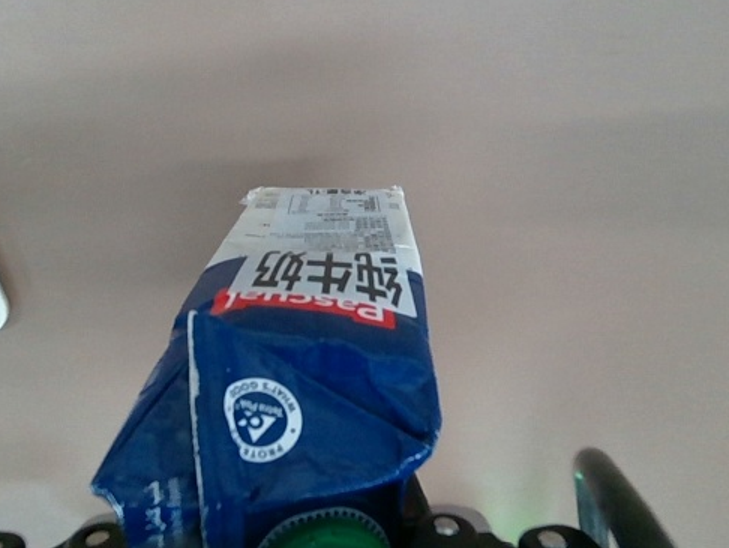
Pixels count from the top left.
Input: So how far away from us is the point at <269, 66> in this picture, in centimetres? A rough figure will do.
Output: 43 cm
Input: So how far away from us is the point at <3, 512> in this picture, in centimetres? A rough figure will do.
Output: 68 cm
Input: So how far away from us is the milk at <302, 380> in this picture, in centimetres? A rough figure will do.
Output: 12 cm
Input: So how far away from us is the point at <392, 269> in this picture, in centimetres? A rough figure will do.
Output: 18 cm
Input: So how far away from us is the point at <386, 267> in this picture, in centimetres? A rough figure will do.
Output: 18 cm
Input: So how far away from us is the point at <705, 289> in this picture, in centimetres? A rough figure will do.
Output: 51 cm
